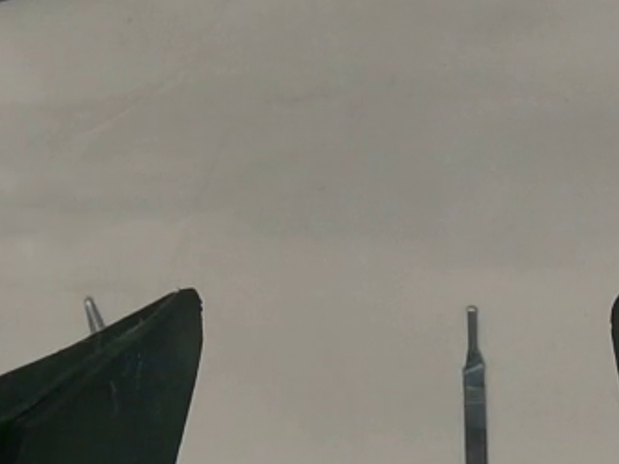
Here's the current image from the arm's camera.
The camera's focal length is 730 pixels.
**Along the viewing direction, how far away is the scalpel handle at (472,429), in cm? Reply in plain English.**
About 33.2 centimetres.

**Along the viewing direction, how far away is pixel (67,175), in cm? Reply in plain English.**
Somewhere near 33.4 centimetres.

**From the camera, how far is pixel (76,115), in cm? Reply in plain English.**
I'd estimate 31.6 centimetres.

**For this image, determine the depth of pixel (284,129). Report lengths in cm. Reply in plain English.**
Somewhere near 28.7 centimetres.

